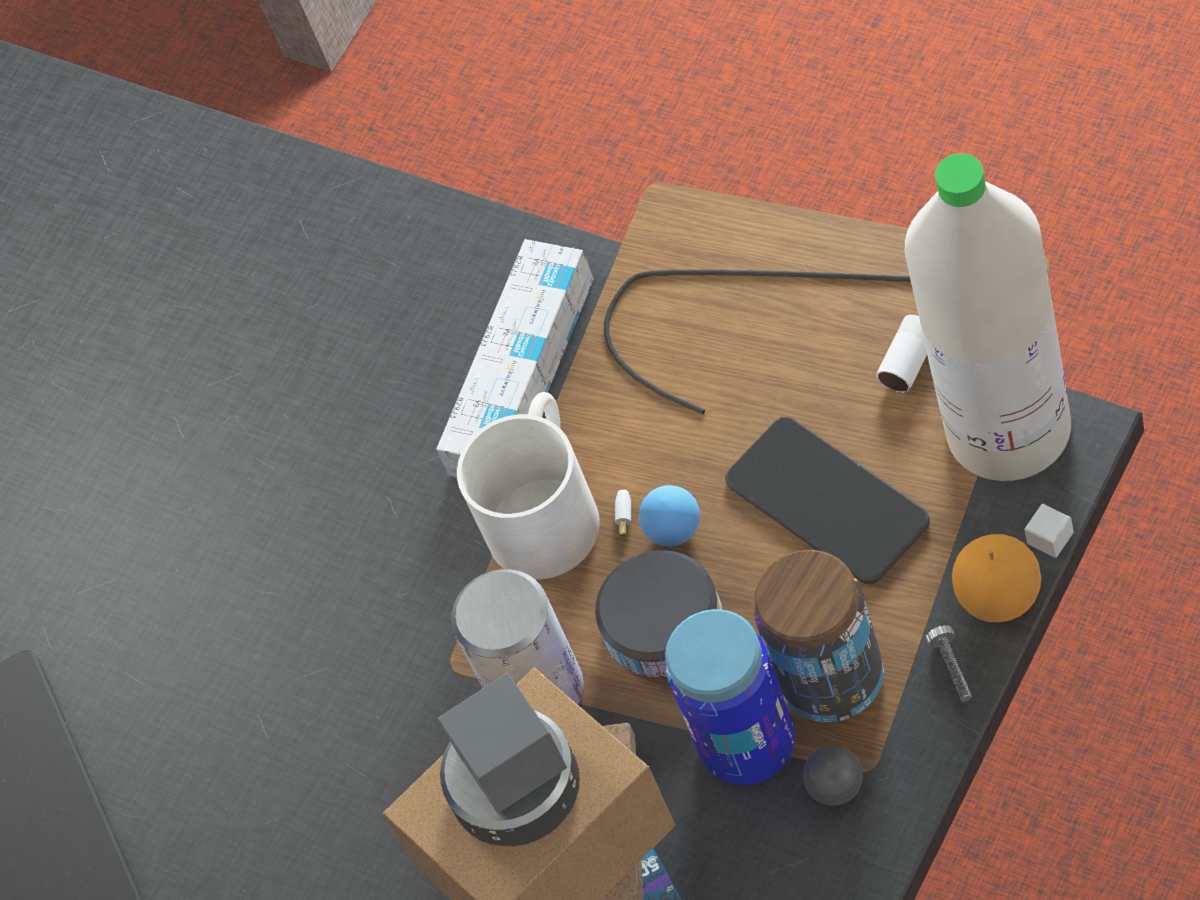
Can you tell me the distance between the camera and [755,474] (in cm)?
232.5

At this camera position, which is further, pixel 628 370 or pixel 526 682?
pixel 628 370

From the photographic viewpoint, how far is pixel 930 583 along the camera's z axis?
2262 mm

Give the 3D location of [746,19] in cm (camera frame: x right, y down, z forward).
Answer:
(15.4, -45.3, 346.0)

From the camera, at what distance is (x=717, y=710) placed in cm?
211.1

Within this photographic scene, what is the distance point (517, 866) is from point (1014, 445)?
0.463 meters

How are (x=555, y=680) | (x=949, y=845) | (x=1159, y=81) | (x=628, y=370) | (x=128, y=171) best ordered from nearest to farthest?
(x=555, y=680), (x=628, y=370), (x=128, y=171), (x=949, y=845), (x=1159, y=81)

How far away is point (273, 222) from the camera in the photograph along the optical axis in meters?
2.538

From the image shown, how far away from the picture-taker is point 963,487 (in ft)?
7.530

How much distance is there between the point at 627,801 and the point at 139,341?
0.630 m

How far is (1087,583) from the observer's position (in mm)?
3043

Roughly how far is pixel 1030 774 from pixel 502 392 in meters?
0.819

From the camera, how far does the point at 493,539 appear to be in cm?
229.5

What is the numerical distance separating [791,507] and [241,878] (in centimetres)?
46.0

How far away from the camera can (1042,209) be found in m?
3.263

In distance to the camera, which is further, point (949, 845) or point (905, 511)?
point (949, 845)

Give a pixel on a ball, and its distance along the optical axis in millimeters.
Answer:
[669, 515], 2286 millimeters

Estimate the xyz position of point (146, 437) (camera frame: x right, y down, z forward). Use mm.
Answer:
(-339, -9, 2460)
